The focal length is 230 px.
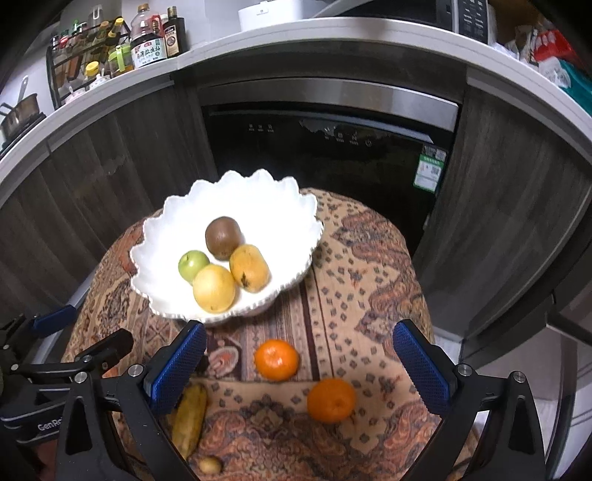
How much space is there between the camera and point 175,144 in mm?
515

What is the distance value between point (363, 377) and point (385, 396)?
0.114ft

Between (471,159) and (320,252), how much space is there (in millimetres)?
307

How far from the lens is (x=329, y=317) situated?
274mm

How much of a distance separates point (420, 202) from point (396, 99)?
20.3cm

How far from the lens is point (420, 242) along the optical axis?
46.1 centimetres

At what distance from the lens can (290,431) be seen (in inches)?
7.32

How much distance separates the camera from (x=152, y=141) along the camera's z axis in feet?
1.469

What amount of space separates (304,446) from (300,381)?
0.252 feet

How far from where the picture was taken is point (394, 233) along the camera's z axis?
0.359 m

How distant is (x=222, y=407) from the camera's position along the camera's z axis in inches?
8.03

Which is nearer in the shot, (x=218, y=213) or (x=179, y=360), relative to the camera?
(x=179, y=360)

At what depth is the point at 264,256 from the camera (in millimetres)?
340

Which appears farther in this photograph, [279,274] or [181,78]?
[181,78]

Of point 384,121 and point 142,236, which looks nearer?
point 384,121

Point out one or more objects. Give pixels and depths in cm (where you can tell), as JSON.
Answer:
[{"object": "dark oven", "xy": [326, 147], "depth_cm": 42.2}, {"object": "small yellowish fruit", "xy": [209, 465]}, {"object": "counter", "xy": [110, 85]}, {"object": "long yellow fruit", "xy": [189, 418], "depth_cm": 17.4}, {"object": "small round table", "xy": [370, 259], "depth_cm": 32.8}, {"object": "white scalloped bowl", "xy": [258, 199], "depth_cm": 38.5}]

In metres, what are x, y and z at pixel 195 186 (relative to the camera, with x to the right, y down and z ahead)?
(-0.190, -0.126, 0.377)

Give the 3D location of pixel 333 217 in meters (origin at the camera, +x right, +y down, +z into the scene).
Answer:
(0.061, -0.064, 0.392)
